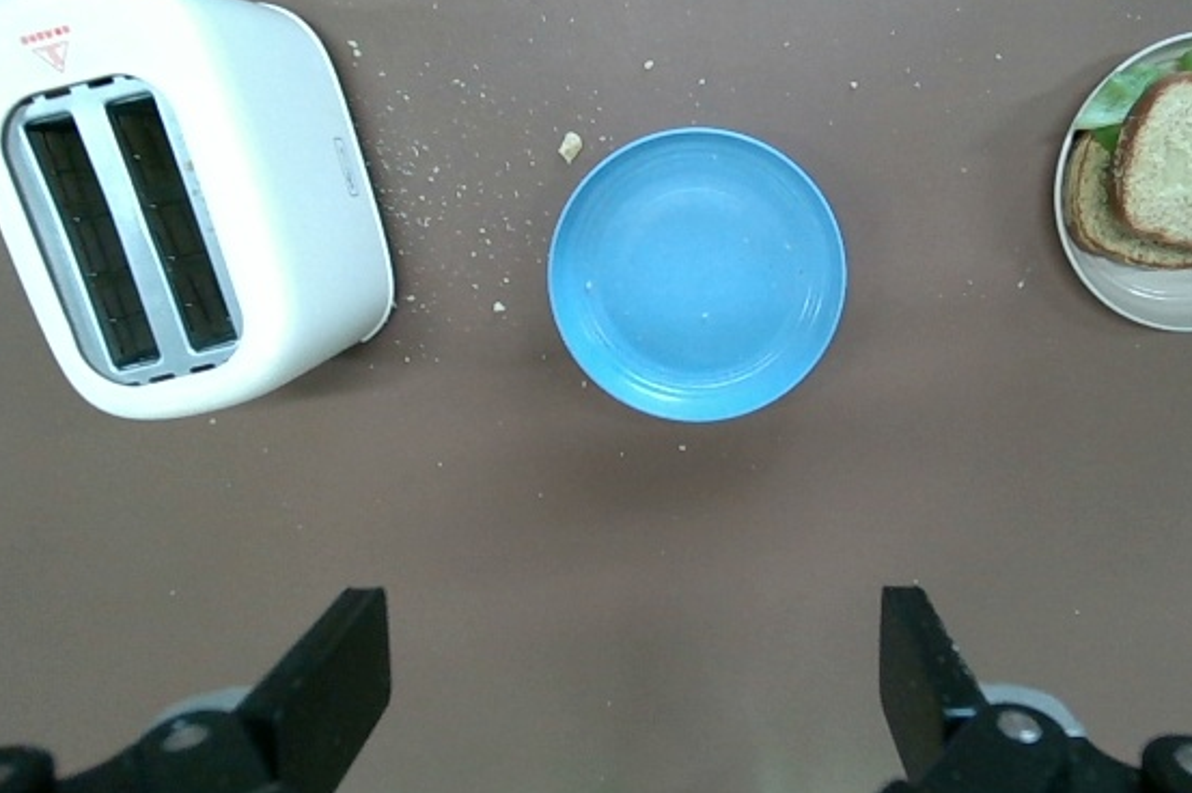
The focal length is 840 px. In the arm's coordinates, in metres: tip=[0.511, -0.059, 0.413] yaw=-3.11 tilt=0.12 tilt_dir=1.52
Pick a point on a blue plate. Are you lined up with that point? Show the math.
Blue plate: at (695, 253)
Spot straight below the gripper: (681, 253)
Error right in the image: about 0.010 m
Error up in the image: about 0.000 m
Image right, in the arm's axes = (cos(yaw), sin(yaw)) = (cos(-3.11), sin(-3.11)) = (-1.000, -0.032)
Image up, in the arm's axes = (-sin(yaw), cos(yaw)) = (0.032, -1.000)
Move = error right * image right + error up * image up = 0.010 * (-1.000, -0.032) + 0.000 * (0.032, -1.000) = (-0.010, 0.000) m
New position = tip + move = (0.511, -0.059) + (-0.010, 0.000) = (0.501, -0.059) m
Length of the move = sqrt((-0.010)^2 + 0.000^2) = 0.010 m
Lined up (within 0.02 m)? 0.010 < 0.02, so yes
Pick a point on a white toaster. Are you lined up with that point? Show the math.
White toaster: at (188, 205)
Spot straight below the gripper: (681, 253)
Error right in the image: about -0.252 m
Error up in the image: about 0.053 m
Image right, in the arm's axes = (cos(yaw), sin(yaw)) = (cos(-3.11), sin(-3.11)) = (-1.000, -0.032)
Image up, in the arm's axes = (-sin(yaw), cos(yaw)) = (0.032, -1.000)
Move = error right * image right + error up * image up = -0.252 * (-1.000, -0.032) + 0.053 * (0.032, -1.000) = (0.254, -0.045) m
New position = tip + move = (0.511, -0.059) + (0.254, -0.045) = (0.765, -0.104) m
Length of the move = sqrt(0.254^2 + (-0.045)^2) = 0.258 m
Lined up (within 0.02 m)? 0.258 >= 0.02, so no
